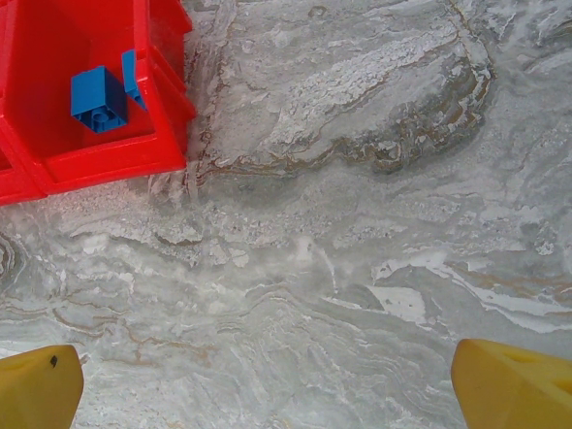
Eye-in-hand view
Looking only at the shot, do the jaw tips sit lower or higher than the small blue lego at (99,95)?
lower
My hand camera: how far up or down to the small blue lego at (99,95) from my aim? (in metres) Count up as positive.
+0.032
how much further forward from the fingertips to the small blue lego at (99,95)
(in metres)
0.243
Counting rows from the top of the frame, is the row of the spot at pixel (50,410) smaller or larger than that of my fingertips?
larger
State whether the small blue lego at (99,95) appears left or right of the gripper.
left
